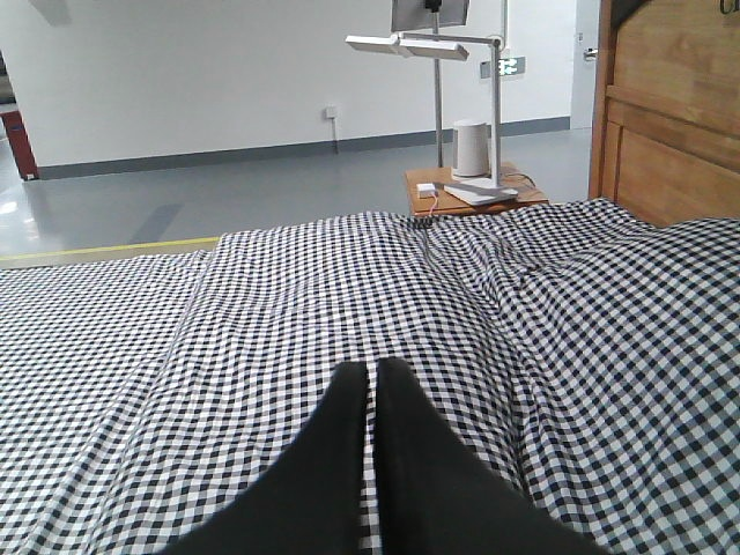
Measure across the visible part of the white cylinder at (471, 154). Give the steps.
Physical span ≈ 18.4 cm
Edges: (471, 119), (471, 176)
Span in pixels = 176 - 119 = 57 px
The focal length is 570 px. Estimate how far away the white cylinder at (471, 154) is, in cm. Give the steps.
Distance = focal length × physical span / span in pixels = 570 × 18.4 / 57 = 184.0 cm
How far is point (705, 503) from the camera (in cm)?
57.0
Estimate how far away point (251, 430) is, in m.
0.720
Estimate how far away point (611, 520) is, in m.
0.607
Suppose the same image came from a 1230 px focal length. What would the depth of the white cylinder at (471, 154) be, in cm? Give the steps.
Distance = focal length × physical span / span in pixels = 1230 × 18.4 / 57 = 397.1 cm
